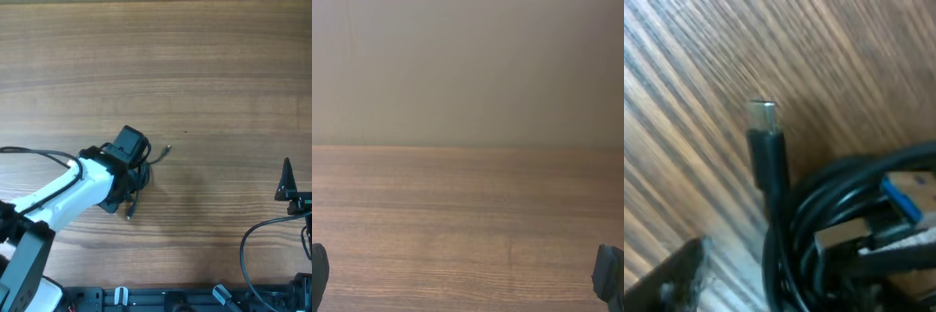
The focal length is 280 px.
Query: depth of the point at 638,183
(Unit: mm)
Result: 87
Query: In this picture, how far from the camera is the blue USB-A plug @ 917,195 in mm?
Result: 66
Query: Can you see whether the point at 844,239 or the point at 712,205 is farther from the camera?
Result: point at 712,205
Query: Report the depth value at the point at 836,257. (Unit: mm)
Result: 74
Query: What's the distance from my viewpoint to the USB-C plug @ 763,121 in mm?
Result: 83
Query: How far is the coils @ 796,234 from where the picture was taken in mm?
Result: 82
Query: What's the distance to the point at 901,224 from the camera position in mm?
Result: 69
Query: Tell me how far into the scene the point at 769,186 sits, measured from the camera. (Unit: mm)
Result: 79
